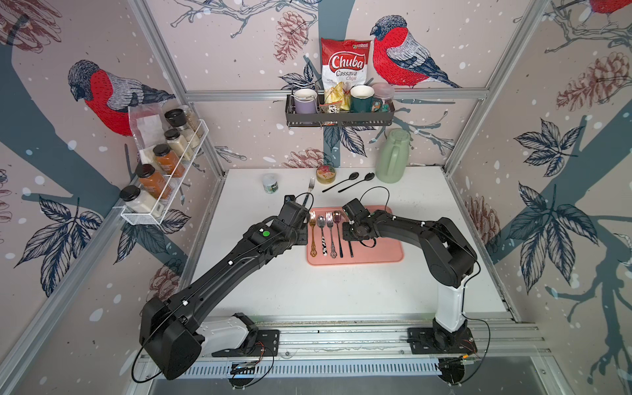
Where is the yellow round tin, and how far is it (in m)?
(326, 174), 1.170 m
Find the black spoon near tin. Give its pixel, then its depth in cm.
(355, 175), 120.3 cm
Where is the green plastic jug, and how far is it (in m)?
(391, 162), 1.022 m
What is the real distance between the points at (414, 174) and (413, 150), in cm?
12.4
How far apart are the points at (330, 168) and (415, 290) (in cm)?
65.6
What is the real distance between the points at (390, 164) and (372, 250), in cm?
37.5
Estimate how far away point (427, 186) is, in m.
1.17
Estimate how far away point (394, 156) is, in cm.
101.4
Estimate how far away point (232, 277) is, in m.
0.46
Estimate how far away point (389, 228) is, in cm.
65.6
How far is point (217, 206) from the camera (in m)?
1.11
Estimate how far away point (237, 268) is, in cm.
47.3
